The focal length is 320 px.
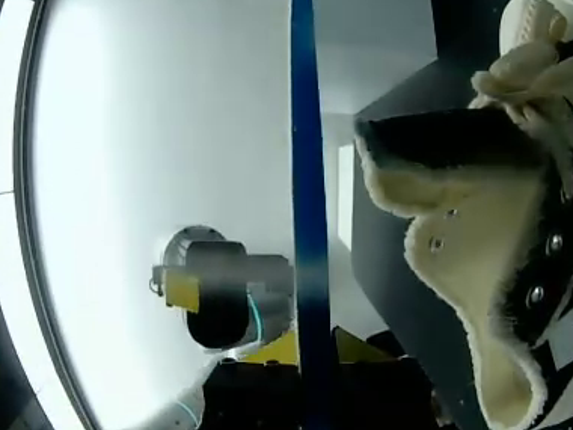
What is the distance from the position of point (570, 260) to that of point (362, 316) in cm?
173.6

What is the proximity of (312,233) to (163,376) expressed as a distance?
2083 millimetres

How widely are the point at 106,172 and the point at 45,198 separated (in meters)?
0.513

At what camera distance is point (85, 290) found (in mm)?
1628

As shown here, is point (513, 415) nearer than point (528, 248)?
No

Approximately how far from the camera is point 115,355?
169.2 centimetres

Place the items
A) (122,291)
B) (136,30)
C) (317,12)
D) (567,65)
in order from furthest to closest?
(122,291), (136,30), (317,12), (567,65)

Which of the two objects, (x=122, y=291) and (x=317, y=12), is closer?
(x=317, y=12)

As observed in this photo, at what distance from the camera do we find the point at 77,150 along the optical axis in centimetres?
150.4

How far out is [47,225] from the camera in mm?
1568

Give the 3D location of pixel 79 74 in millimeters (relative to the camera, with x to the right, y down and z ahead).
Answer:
(-1224, -800, 1427)

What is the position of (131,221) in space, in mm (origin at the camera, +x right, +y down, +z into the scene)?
(-837, 30, 1579)

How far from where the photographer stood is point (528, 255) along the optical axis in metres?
0.084

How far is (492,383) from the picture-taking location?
5.59 inches

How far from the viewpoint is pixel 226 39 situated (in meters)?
1.437

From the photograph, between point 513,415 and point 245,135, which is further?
point 245,135

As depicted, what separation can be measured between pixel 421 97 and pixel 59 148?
1.919 meters

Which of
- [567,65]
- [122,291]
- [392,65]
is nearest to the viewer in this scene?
[567,65]

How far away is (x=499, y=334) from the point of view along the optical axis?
8.5 centimetres

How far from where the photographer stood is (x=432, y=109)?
31.8 centimetres

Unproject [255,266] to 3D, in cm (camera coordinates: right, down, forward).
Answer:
(-3.2, 5.2, 32.3)

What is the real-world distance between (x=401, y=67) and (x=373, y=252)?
339 mm

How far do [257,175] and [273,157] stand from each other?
12.0 centimetres
